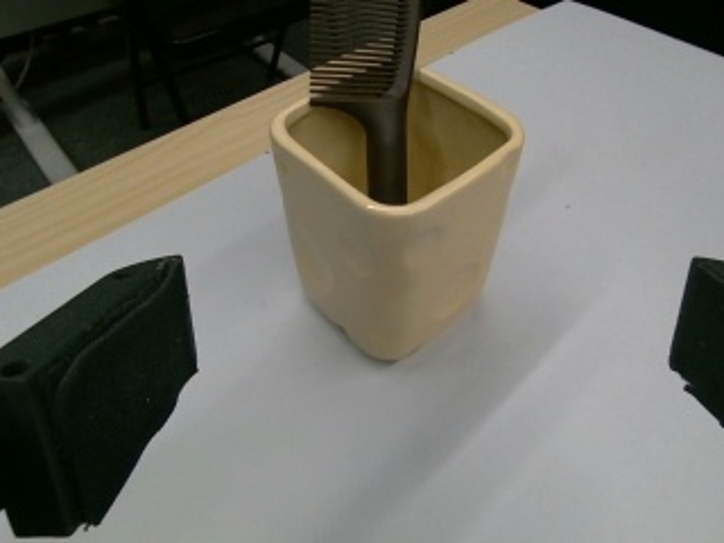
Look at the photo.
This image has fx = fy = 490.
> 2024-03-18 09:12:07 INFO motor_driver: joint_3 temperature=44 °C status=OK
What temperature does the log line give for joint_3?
The log line gives a temperature of 44 °C for joint_3.
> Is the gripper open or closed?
The gripper is open, with its two jaws wide apart.
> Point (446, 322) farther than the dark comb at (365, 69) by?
approx. 4.3cm
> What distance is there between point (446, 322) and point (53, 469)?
approx. 20.5cm
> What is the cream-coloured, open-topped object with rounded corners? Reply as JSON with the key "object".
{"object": "cup"}
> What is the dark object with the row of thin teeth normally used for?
It is normally used for combing and styling hair.
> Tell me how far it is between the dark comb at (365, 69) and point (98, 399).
approx. 17.7cm
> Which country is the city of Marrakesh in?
Morocco
